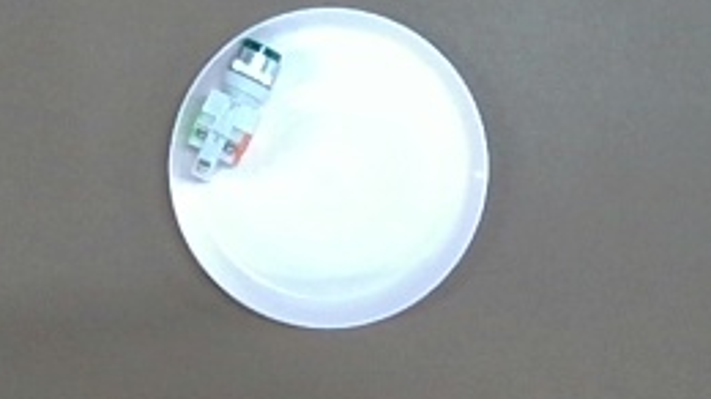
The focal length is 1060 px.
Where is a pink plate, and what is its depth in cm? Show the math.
Location: (343, 189)
Endpoints: (168, 169), (488, 169)
Apparent size = 488 - 168 = 320 px
Real size ~ 18.6 cm
Distance = focal length * real size / apparent size = 1060 * 18.6 / 320 = 61.6 cm
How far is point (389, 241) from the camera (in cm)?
62.9
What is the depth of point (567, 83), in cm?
62.0
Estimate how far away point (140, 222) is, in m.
0.63
